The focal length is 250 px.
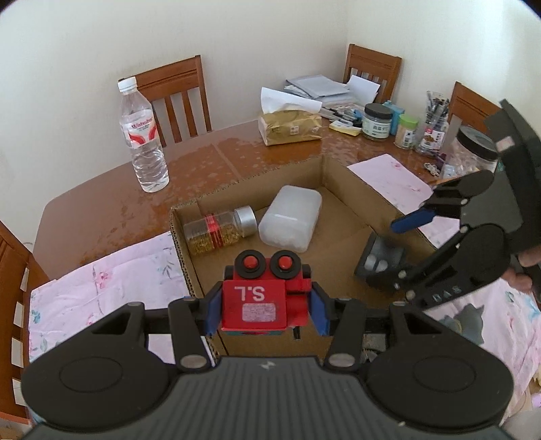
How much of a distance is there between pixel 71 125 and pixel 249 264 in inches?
48.69

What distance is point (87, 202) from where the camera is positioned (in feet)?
1.47

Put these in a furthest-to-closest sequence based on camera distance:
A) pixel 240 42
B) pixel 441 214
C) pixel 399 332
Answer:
pixel 240 42 → pixel 441 214 → pixel 399 332

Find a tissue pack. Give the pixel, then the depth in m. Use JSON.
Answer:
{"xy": [290, 127], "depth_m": 0.512}

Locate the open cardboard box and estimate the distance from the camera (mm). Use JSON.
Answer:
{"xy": [251, 181], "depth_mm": 345}

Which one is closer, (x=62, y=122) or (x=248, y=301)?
(x=248, y=301)

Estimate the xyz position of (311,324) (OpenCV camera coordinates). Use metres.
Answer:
(0.047, 0.105, 0.256)

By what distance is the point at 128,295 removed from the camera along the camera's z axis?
296 mm

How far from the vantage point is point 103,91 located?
832 mm

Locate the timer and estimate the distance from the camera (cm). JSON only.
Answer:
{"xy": [380, 262], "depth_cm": 23.0}

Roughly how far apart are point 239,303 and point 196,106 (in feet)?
3.89

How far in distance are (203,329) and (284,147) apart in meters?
0.49

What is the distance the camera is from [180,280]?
0.32 meters

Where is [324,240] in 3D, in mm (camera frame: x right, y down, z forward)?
(76, 18, 334)

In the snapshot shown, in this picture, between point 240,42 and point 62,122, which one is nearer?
point 62,122

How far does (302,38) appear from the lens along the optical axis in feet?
3.66

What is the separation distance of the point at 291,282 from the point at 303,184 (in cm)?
27.7

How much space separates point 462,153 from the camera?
0.33m

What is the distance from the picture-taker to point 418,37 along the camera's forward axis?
2.607 feet

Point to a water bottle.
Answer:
[143, 135]

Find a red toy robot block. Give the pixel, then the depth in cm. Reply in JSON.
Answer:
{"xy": [260, 298], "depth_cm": 13.1}

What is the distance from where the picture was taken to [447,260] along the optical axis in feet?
0.50
